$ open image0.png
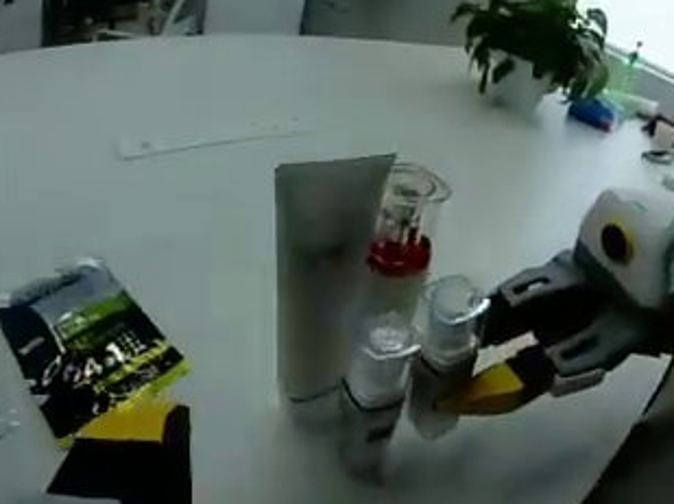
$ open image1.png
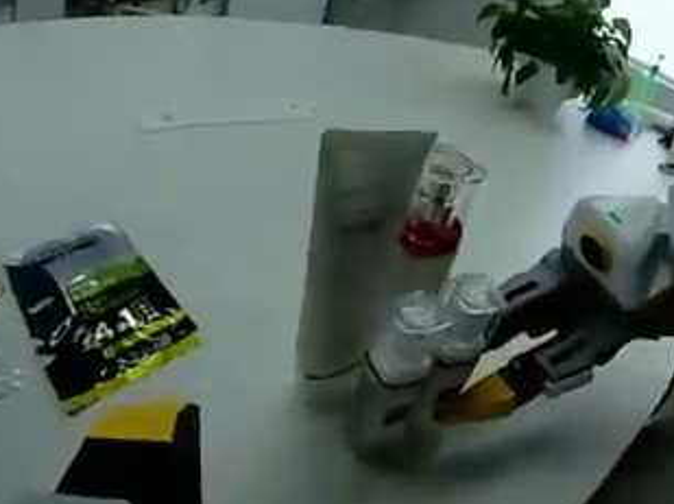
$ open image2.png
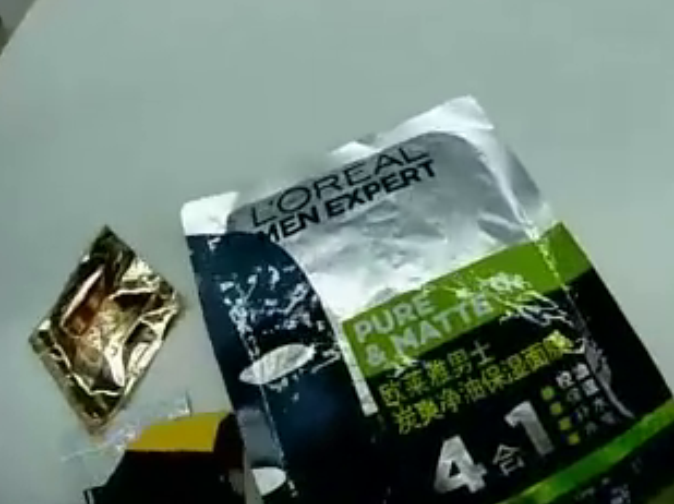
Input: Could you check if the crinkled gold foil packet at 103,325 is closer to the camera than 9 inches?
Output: yes
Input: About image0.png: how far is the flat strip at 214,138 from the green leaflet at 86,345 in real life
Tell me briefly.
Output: About 14.9 inches.
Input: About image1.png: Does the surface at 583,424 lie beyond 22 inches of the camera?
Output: no
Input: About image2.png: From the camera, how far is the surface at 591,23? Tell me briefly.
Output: Somewhere near 6.9 inches.
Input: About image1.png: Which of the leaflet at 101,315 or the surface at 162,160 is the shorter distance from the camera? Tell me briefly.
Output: the leaflet at 101,315
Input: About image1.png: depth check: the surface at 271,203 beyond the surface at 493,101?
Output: no
